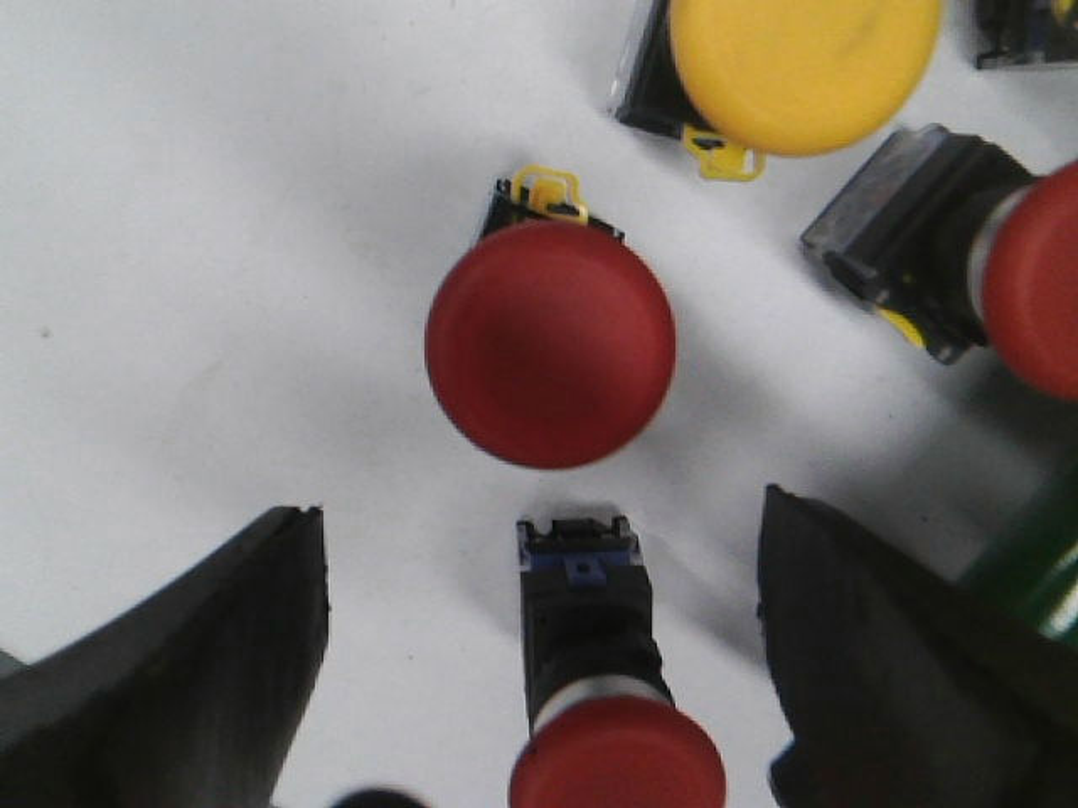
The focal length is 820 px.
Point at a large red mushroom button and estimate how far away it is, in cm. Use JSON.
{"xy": [551, 342], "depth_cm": 12.4}
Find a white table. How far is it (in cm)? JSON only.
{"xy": [202, 255], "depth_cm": 19.2}
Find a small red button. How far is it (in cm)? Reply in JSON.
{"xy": [595, 707], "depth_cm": 14.4}
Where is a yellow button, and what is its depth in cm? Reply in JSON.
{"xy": [804, 64], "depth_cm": 11.7}
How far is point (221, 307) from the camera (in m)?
0.20
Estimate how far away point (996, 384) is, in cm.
21.2
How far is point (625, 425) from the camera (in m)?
0.13
